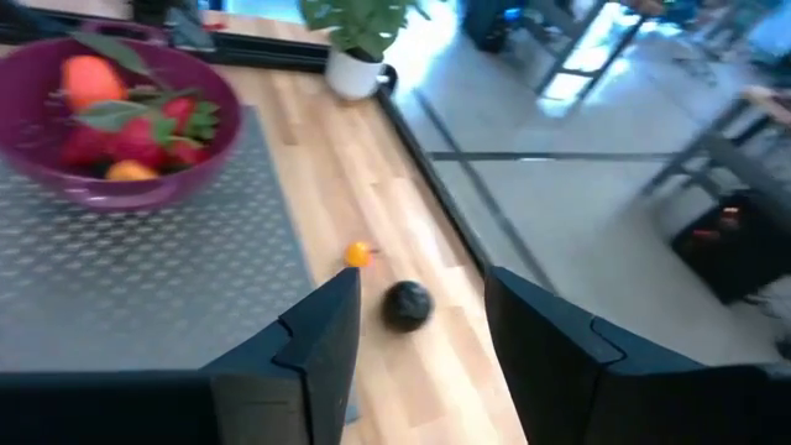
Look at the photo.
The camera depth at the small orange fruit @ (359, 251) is 48.6cm.
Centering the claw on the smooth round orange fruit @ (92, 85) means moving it 22.1cm to the left and 4.5cm up.
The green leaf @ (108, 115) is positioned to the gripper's left.
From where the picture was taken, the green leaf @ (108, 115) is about 26.9cm away.
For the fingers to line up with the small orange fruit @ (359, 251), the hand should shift 5.2cm to the left.
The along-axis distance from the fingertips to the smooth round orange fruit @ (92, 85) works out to 19.7cm.
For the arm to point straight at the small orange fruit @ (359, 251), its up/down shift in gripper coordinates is 15.1cm down.
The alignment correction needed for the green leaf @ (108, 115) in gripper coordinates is 20.3cm to the left and 2.7cm up.
